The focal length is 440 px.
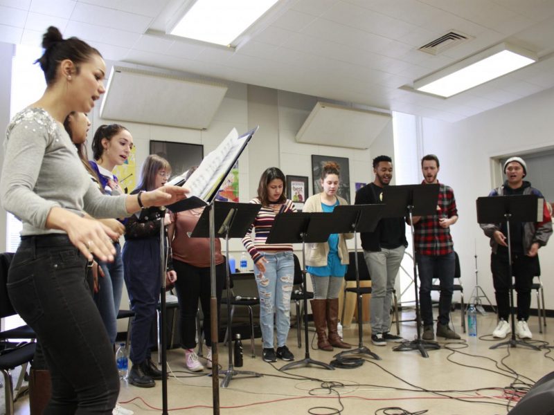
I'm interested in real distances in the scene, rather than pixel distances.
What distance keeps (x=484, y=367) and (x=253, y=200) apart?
220 cm

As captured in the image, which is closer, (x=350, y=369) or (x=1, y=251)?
(x=350, y=369)

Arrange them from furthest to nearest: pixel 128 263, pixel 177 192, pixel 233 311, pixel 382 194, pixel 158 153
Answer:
pixel 158 153 > pixel 233 311 > pixel 382 194 > pixel 128 263 > pixel 177 192

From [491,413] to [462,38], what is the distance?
148 inches

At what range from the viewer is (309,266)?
4062mm

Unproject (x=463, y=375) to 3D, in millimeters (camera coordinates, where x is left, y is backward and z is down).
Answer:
(-1306, -3103, 1175)

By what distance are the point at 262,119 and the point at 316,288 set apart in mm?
2959

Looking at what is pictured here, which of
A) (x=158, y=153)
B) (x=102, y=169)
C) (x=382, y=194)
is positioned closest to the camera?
(x=102, y=169)

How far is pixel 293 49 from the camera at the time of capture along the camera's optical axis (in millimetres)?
4742

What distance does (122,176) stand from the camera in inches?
204

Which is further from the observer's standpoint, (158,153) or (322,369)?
(158,153)

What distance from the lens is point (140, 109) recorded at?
5142 mm

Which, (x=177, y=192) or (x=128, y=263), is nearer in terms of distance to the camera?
(x=177, y=192)

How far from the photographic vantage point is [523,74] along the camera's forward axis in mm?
5561

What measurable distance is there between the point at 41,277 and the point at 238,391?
2.15 m

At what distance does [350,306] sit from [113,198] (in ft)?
15.6

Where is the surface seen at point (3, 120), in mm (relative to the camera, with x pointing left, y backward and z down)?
(2838, -4622, -903)

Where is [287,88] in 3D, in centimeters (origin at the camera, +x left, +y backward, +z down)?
(-14, -588, -157)

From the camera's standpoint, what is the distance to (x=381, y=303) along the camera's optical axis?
4.25 m

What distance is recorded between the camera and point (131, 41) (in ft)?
14.5

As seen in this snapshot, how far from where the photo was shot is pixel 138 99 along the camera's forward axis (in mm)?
5017

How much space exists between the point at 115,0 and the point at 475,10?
3206 millimetres

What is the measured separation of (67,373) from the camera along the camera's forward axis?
1.11 m
